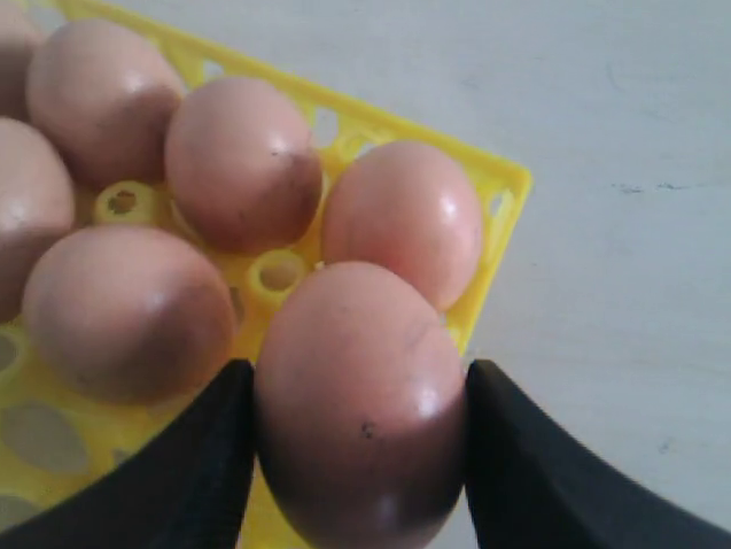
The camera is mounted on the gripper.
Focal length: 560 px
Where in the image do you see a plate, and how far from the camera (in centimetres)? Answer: I can't answer that: there isn't a plate in the photo.
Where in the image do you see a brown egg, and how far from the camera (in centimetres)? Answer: <360, 402>, 8.9 centimetres
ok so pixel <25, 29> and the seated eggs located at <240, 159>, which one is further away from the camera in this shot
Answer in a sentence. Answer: Checking pixel <25, 29> against the seated eggs located at <240, 159>, the farther from the camera turns out to be pixel <25, 29>.
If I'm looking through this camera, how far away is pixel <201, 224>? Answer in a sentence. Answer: The z-distance from the camera to pixel <201, 224> is 14.6 centimetres.
